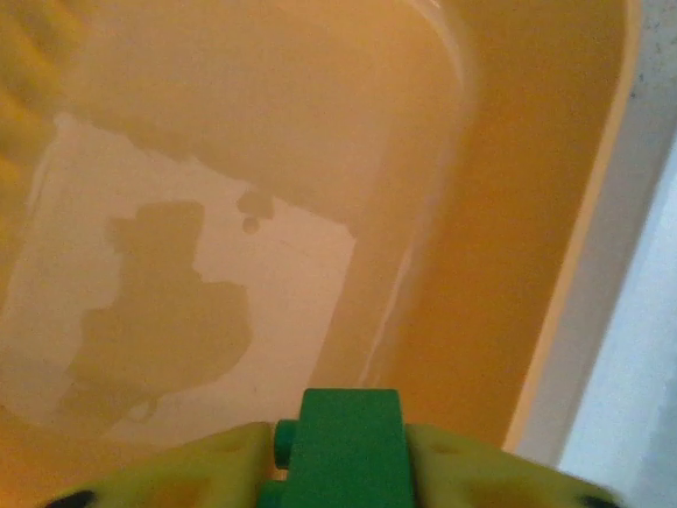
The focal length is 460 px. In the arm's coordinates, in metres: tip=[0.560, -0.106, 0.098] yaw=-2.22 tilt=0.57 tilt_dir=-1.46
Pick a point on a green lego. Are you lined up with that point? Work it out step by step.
Green lego: pixel (343, 466)
Spot straight below the gripper: (337, 445)
Error right in the picture: about -0.006 m
Error up in the picture: about 0.004 m
Picture right, in the arm's axes = (cos(yaw), sin(yaw)) = (cos(-2.22), sin(-2.22)) = (-0.605, -0.797)
Picture up, in the arm's axes = (-sin(yaw), cos(yaw)) = (0.797, -0.605)
Move = error right * picture right + error up * picture up = -0.006 * (-0.605, -0.797) + 0.004 * (0.797, -0.605) = (0.007, 0.002) m
Target = tip + move = (0.560, -0.106) + (0.007, 0.002) = (0.567, -0.104) m
Length of the move = sqrt(0.007^2 + 0.002^2) = 0.007 m
Lined up (within 0.02 m)? 0.007 < 0.02, so yes
